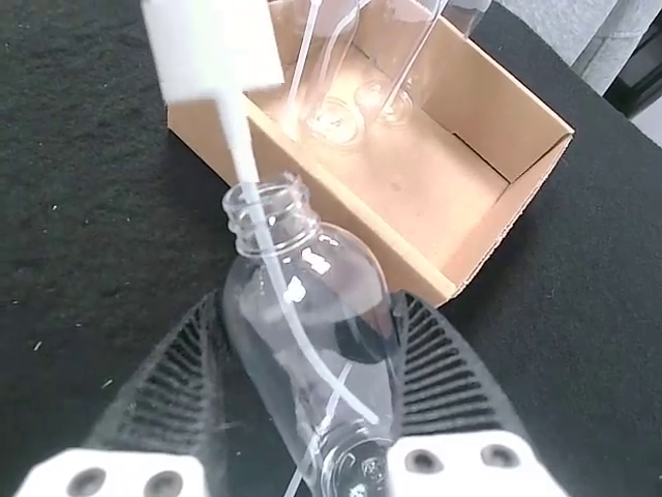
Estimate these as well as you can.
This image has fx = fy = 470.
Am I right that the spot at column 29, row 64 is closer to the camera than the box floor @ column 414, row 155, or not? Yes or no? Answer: Yes.
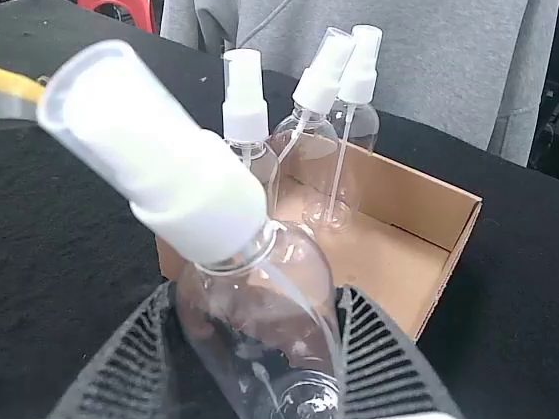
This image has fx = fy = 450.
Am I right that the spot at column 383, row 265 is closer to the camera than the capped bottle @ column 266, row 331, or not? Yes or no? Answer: No.
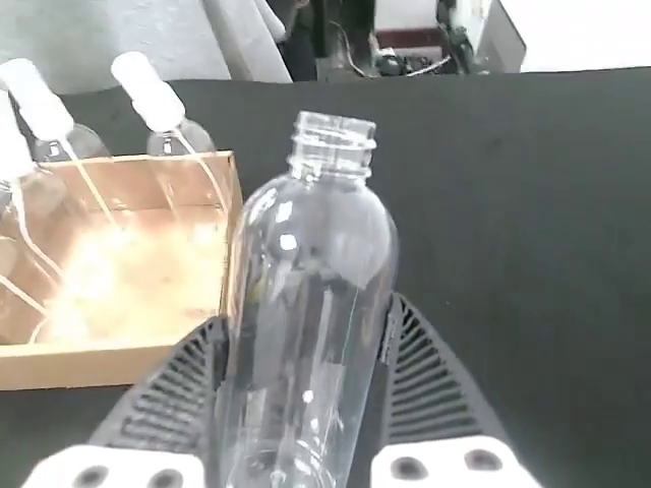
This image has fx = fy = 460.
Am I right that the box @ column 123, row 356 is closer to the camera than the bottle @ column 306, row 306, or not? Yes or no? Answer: No.
